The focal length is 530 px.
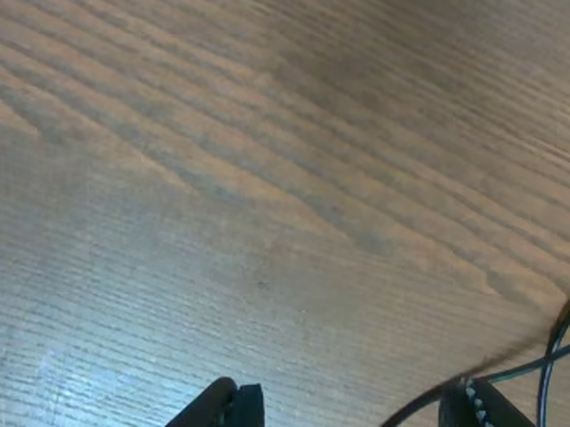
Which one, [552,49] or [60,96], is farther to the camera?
[552,49]

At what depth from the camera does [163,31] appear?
0.270m

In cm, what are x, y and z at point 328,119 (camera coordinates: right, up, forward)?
(2.4, 4.9, 27.7)

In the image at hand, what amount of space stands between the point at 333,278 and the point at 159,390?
0.337 feet

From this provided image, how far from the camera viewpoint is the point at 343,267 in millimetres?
277

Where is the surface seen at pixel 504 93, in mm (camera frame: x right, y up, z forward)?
(124, 68, 286)

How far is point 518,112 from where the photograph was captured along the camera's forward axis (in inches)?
11.28

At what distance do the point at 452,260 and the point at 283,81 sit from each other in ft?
0.433

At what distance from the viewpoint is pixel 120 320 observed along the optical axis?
26.8 centimetres

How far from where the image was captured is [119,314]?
0.268m

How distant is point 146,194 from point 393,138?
12.9 cm

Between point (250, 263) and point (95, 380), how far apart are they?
0.093 metres

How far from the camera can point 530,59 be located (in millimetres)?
287

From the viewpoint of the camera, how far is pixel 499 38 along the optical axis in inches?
11.25

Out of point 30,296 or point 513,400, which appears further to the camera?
point 513,400

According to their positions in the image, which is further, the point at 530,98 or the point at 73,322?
the point at 530,98

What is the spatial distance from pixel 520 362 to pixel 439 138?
0.136 metres

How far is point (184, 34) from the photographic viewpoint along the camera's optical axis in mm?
271

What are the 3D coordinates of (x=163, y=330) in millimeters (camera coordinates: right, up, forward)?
(-59, -58, 269)

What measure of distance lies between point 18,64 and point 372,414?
0.247 m

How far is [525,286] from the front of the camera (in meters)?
0.286
